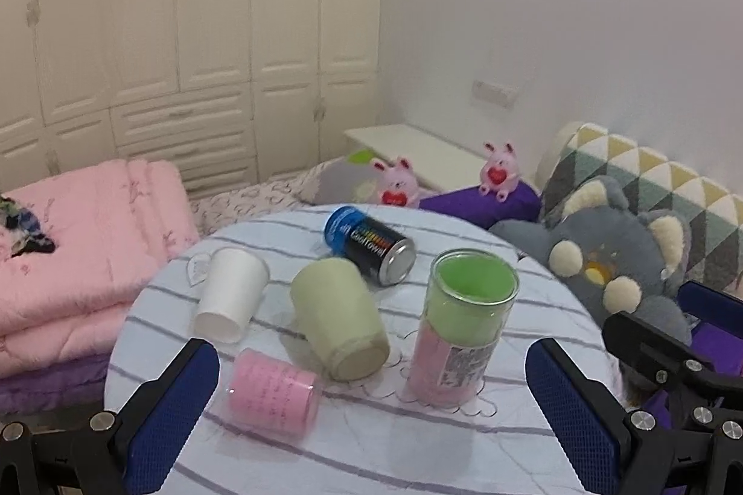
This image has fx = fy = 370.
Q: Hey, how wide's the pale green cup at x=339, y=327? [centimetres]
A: about 7.4 cm
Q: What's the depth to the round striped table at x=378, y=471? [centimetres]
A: about 24.7 cm
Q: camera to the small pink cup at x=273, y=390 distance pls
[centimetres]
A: about 25.6 cm
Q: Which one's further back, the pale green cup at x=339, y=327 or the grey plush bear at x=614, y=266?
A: the grey plush bear
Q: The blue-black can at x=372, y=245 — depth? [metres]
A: about 0.435 m
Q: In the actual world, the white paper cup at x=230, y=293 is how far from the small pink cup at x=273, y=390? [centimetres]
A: about 13.0 cm
